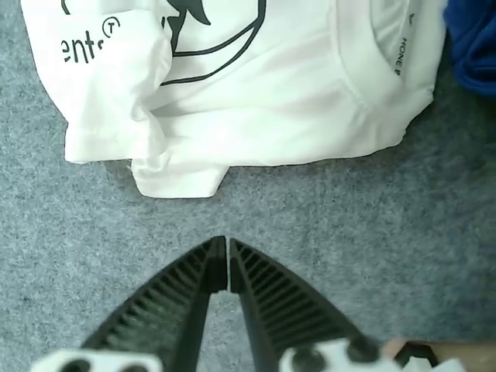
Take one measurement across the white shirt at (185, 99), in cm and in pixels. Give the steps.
True size: about 23.6 cm
Opposite edges: (51, 99), (432, 99)
Size in the image = 432 - 51 = 381 px
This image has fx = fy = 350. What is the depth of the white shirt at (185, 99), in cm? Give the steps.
Distance = focal length * true size / size in the image = 350 * 23.6 / 381 = 21.7 cm
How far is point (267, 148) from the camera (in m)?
0.198
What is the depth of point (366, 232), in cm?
20.9
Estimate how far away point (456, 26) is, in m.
0.175
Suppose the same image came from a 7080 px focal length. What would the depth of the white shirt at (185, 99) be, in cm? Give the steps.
Distance = focal length * true size / size in the image = 7080 * 23.6 / 381 = 438.6 cm
